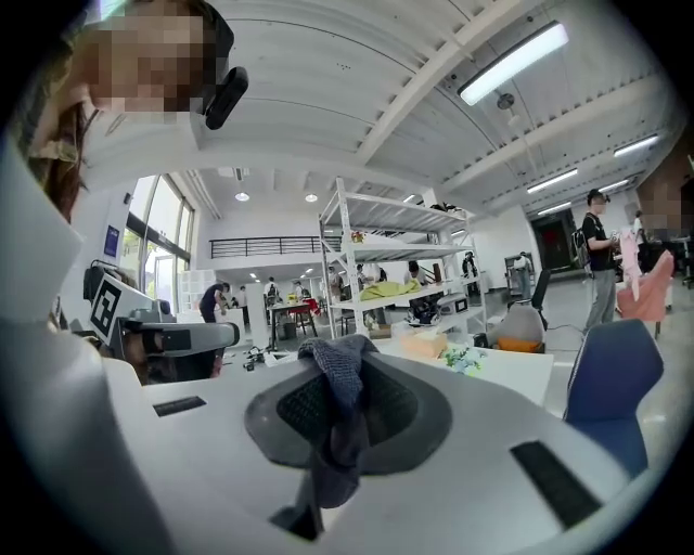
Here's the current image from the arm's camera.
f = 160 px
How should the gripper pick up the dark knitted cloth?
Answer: Pinch a fold gently and lift slowly
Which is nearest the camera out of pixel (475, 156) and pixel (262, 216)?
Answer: pixel (475, 156)
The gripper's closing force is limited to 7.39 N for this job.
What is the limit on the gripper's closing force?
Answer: The closing force is limited to 7.39 N.
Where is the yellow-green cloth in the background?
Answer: On a shelf of the white rack
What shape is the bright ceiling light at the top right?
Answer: Long and narrow, like a bar
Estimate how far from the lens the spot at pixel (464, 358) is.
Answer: 35cm
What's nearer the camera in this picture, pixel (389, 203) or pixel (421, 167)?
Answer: pixel (389, 203)
